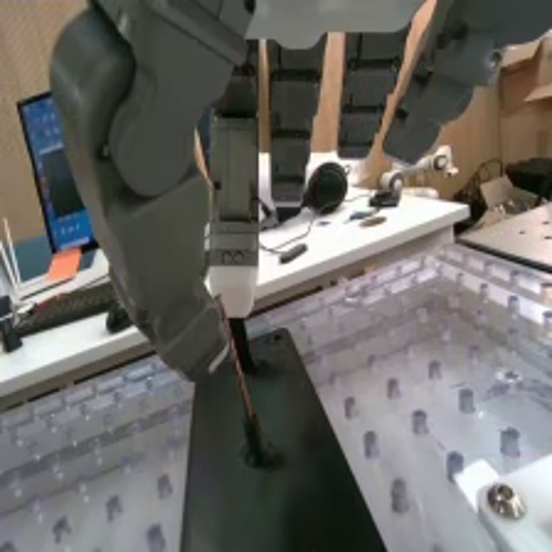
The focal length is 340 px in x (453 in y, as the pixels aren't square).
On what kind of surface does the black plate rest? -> It rests on a translucent, pale surface covered with rows of small raised pegs.
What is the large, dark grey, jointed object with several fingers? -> A robotic hand
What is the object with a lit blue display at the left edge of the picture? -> It is a computer monitor.
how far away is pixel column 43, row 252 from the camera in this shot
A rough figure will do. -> Approx. 2.22 m.
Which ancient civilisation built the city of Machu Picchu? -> The Inca civilisation
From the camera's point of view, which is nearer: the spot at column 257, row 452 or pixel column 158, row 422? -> The spot at column 257, row 452.
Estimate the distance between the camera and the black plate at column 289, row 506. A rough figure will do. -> Approx. 0.13 m.
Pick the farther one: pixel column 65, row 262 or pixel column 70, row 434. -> Pixel column 65, row 262.
